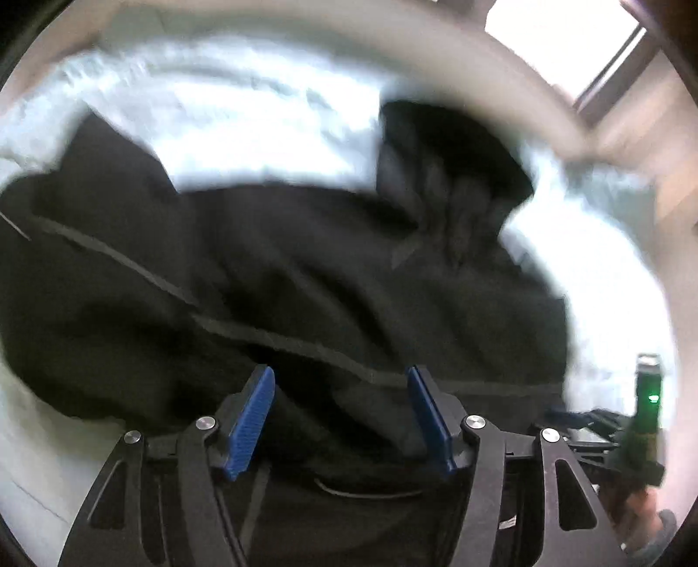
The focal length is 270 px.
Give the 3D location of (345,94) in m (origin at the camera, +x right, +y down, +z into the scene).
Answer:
(0.002, -0.352, 0.372)

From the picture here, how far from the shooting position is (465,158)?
33.7 centimetres

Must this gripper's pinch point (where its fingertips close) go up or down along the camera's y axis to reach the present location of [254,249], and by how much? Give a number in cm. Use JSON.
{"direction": "up", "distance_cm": 7.3}

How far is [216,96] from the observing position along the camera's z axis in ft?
0.882

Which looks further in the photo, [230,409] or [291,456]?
[291,456]

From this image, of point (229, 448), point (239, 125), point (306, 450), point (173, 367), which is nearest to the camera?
point (229, 448)

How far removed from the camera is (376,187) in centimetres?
26.5

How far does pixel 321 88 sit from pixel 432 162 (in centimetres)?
22.9

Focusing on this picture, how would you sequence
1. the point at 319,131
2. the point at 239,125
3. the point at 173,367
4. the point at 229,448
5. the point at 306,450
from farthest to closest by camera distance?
the point at 319,131 → the point at 239,125 → the point at 306,450 → the point at 173,367 → the point at 229,448

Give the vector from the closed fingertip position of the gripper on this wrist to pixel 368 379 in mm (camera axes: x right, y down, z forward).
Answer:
(17, 22, 52)

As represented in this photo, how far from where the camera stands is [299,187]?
24.0cm

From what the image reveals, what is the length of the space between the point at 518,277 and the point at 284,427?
0.331m

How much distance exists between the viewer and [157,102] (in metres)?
0.233

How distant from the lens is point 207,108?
257mm

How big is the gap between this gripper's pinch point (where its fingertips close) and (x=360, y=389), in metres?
0.054

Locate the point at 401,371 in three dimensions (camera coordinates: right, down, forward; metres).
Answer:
(0.042, 0.054, 0.192)

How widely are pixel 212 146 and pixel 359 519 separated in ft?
1.237

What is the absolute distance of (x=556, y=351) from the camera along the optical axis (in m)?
0.290

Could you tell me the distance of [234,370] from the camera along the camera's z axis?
0.150m

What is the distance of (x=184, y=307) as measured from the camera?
0.155 meters

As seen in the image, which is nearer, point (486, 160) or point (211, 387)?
point (211, 387)

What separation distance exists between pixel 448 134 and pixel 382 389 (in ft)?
1.174

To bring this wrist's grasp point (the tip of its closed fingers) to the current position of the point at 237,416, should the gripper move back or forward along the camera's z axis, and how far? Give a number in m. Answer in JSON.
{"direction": "back", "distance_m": 0.051}

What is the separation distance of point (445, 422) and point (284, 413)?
4.49 inches

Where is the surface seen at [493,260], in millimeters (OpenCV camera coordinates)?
(189, -48, 305)

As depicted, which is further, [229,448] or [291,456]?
[291,456]

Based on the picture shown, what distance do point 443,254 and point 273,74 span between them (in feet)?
1.289
